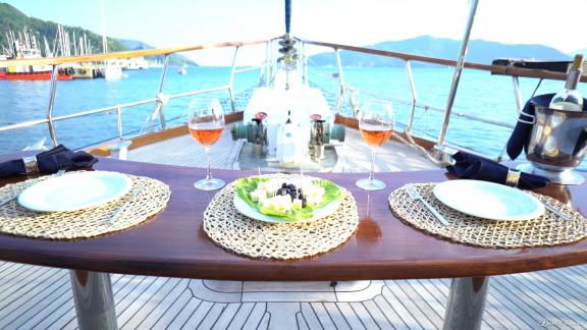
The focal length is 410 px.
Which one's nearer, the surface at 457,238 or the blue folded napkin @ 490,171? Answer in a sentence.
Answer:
Of the surface at 457,238 and the blue folded napkin @ 490,171, nearest the camera position is the surface at 457,238.
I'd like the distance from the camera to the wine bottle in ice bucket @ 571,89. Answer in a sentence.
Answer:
In camera coordinates, the wine bottle in ice bucket @ 571,89 has a depth of 108 cm.
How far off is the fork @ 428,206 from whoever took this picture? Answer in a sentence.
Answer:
The picture puts the fork @ 428,206 at a depth of 88 cm.
